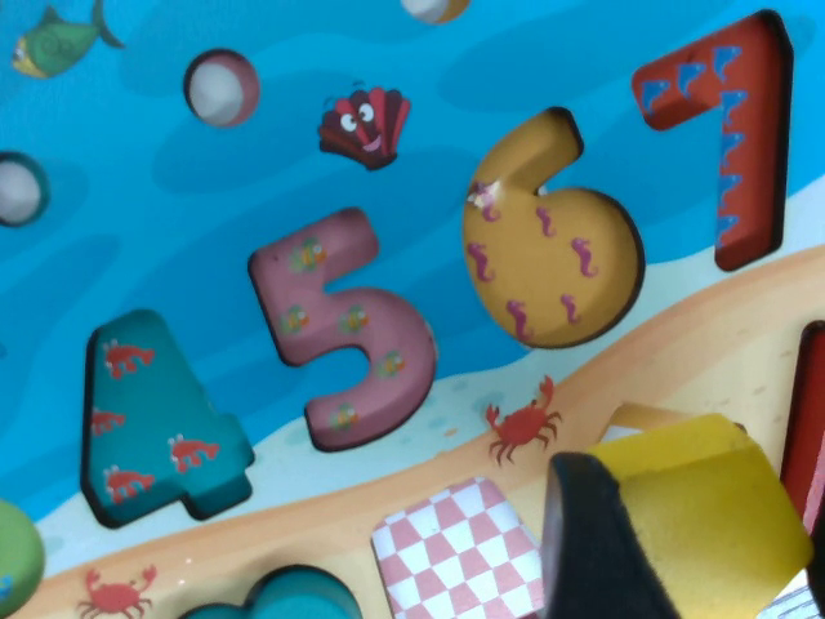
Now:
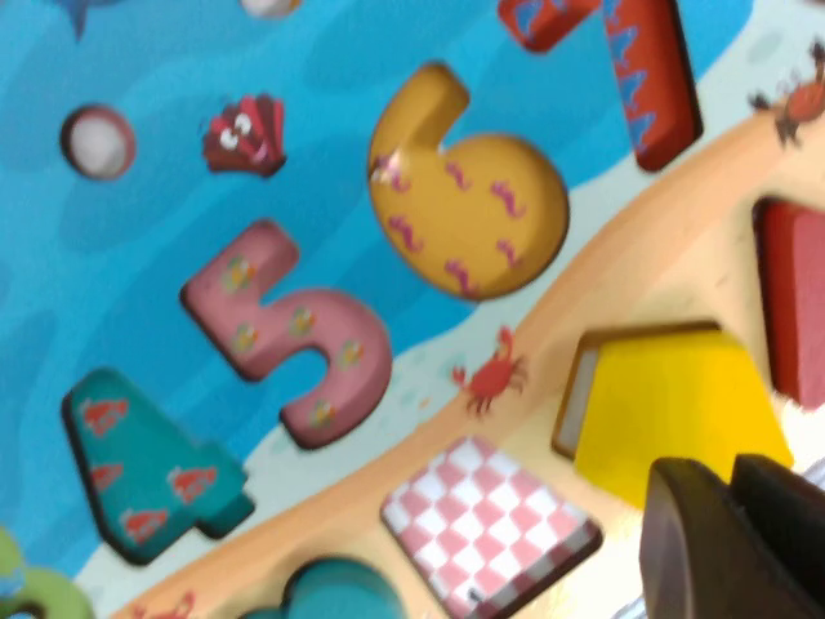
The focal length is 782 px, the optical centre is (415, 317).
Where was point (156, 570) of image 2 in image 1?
[125, 536]
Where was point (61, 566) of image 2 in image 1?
[28, 505]
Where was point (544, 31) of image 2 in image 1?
[664, 112]
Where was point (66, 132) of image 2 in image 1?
[191, 69]
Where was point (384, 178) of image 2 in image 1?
[478, 204]
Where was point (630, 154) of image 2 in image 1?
[712, 247]
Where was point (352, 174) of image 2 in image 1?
[451, 191]
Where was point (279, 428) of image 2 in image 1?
[301, 420]
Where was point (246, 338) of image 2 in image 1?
[295, 321]
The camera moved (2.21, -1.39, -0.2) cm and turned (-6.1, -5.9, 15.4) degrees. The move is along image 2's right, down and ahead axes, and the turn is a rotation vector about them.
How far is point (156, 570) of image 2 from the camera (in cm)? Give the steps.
In image 1: (125, 536)
Lens distortion: small
With the camera's turn undone = (125, 536) rotated by (6.1, 5.9, -15.4) degrees = (272, 499)
Shift in x = 272 − 156 = 116 px
Pixels from centre = 272 − 415 = -143 px
Depth = (focal length × move right − pixels from centre × move ahead) / shift = (782 × 2.21 − (-143) × (-0.2)) / 116 = (1728.22 − 28.6) / 116 = 1699.62 / 116 = 14.7 cm
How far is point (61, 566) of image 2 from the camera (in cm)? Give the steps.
In image 1: (28, 505)
Lens distortion: small
With the camera's turn undone = (28, 505) rotated by (6.1, 5.9, -15.4) degrees = (179, 493)
Shift in x = 179 − 61 = 118 px
Pixels from centre = 179 − 415 = -236 px
Depth = (focal length × move right − pixels from centre × move ahead) / shift = (782 × 2.21 − (-236) × (-0.2)) / 118 = (1728.22 − 47.2) / 118 = 1681.02 / 118 = 14.2 cm
